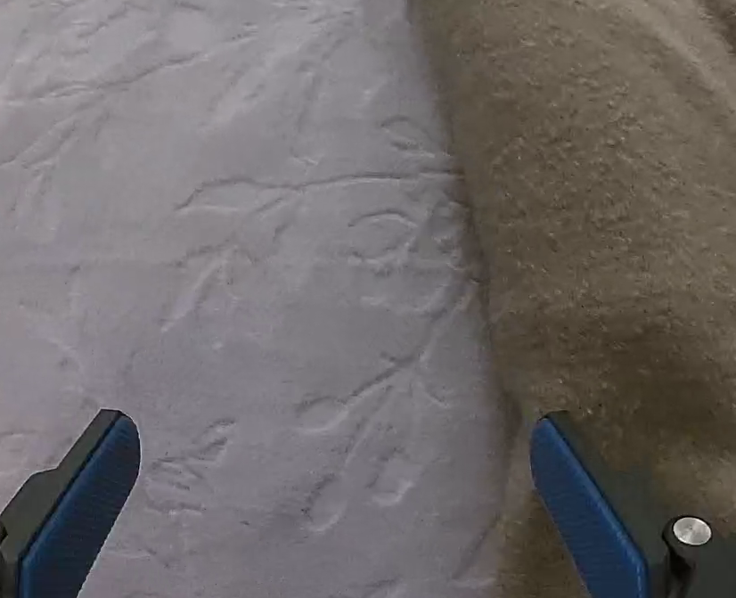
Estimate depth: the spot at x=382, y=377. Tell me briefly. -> Measured from the camera, the spot at x=382, y=377 is 15.5 cm away.
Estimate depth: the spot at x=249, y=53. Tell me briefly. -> Measured from the camera, the spot at x=249, y=53 is 17.7 cm away.
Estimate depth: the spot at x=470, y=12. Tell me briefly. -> Measured from the camera, the spot at x=470, y=12 is 14.8 cm away.
